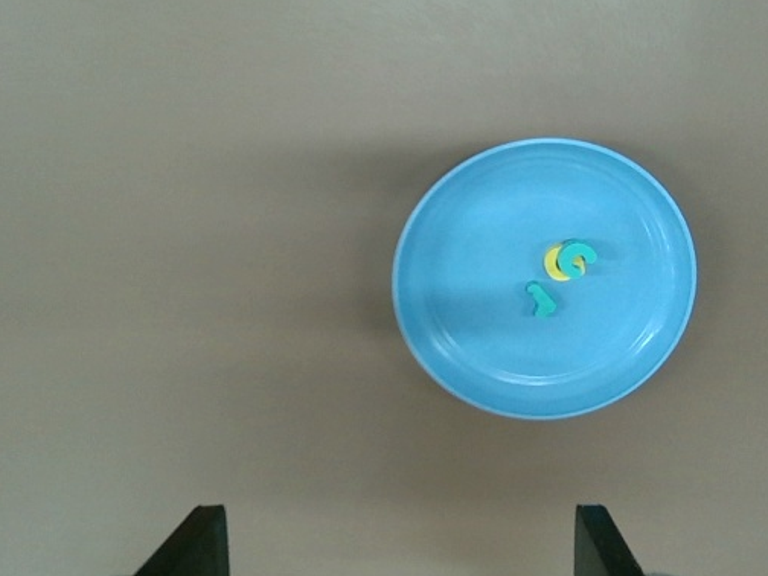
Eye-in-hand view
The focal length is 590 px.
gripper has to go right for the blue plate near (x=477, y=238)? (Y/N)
Y.
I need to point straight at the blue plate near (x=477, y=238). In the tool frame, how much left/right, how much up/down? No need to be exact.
Right by 1 in, then up by 3 in.
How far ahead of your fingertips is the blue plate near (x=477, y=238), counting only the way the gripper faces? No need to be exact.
10 in.
